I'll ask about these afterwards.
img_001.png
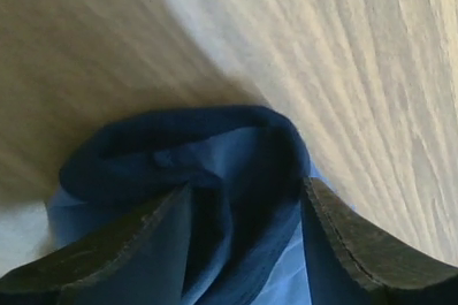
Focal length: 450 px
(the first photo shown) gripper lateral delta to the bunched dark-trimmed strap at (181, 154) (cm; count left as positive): 2
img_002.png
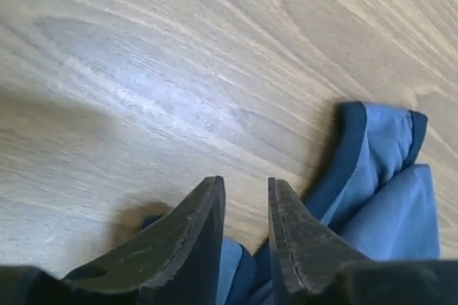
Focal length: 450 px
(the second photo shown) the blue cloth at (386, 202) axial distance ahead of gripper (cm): 6
